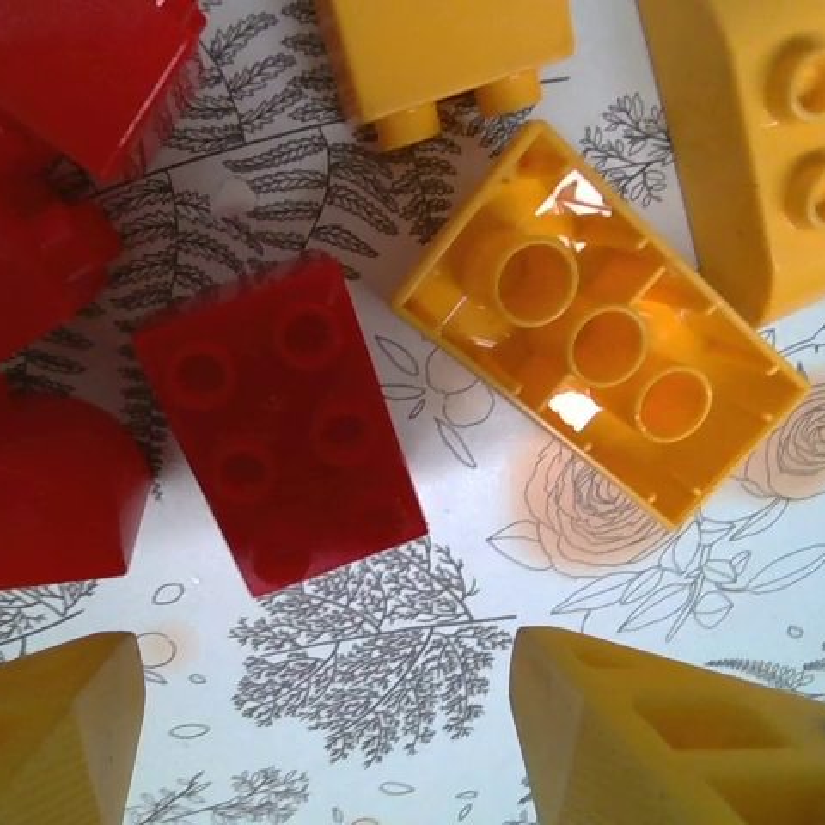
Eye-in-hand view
Would sliding the upturned orange lego located at 602,344 a little rightward in the image bring it nearer to the studded red lego located at 275,439?
Answer: no
The arm sets a ruler down so it separates the upturned orange lego located at 602,344 from the studded red lego located at 275,439. Which side of the ruler is the upturned orange lego located at 602,344 on in the image, right or left?
Answer: right
